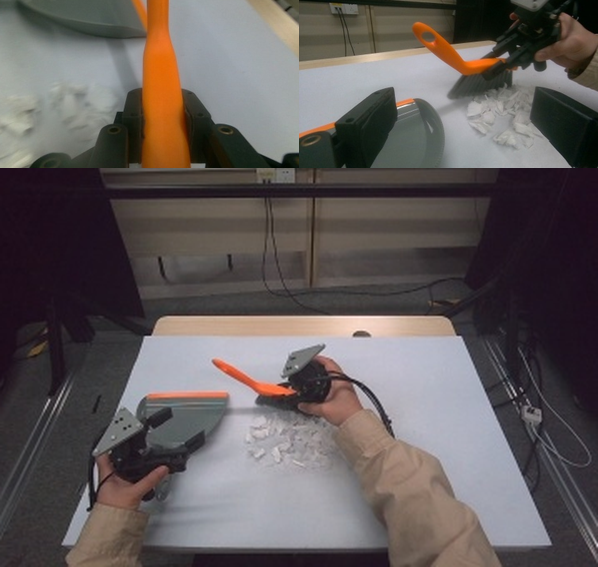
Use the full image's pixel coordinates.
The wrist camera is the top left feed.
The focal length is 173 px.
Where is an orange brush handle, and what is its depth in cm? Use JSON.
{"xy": [162, 116], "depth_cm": 8.3}
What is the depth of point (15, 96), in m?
0.15
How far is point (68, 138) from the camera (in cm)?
14.1
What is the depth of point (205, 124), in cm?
7.6
